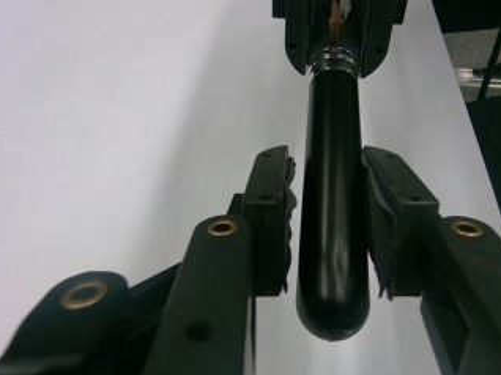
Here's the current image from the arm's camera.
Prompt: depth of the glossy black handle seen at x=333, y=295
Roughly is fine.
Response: 0.09 metres from the camera.

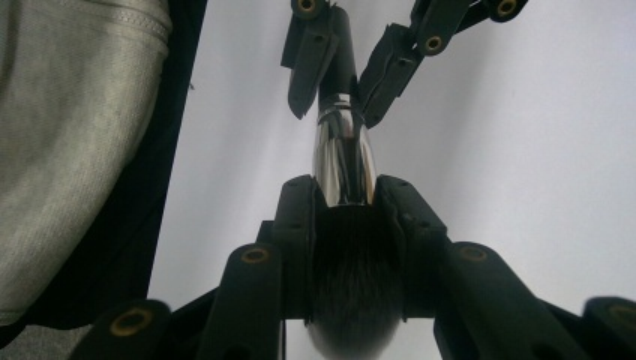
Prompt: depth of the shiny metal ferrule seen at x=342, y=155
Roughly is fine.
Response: 0.09 metres from the camera.

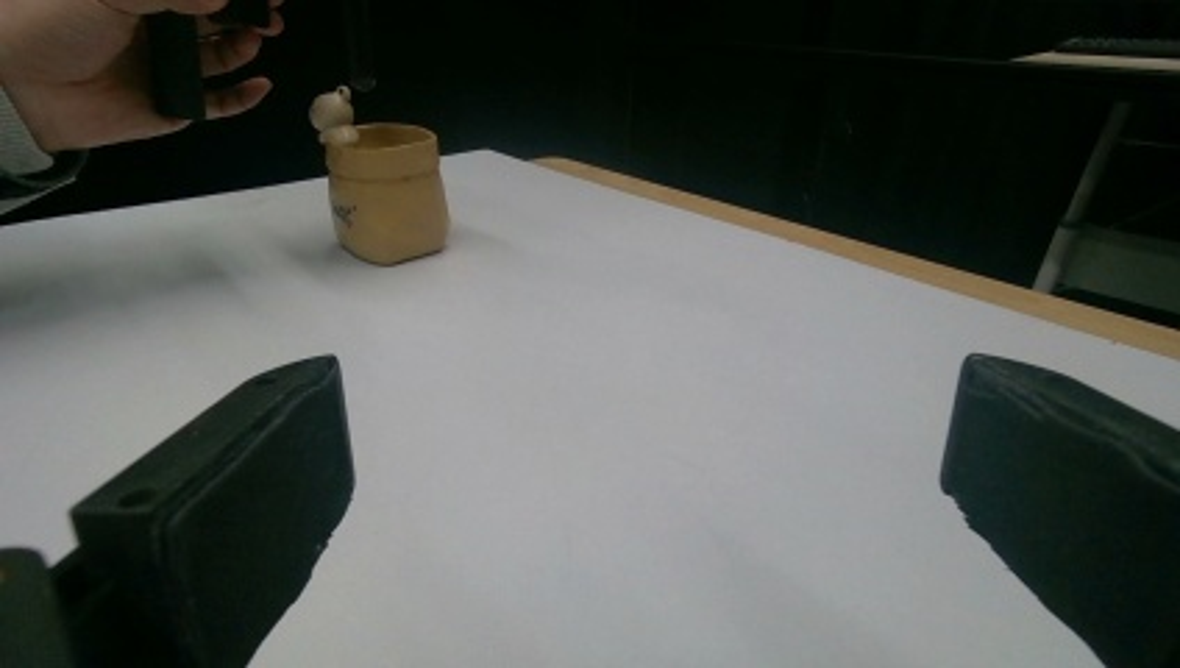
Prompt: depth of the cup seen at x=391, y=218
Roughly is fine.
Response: 0.39 metres from the camera.

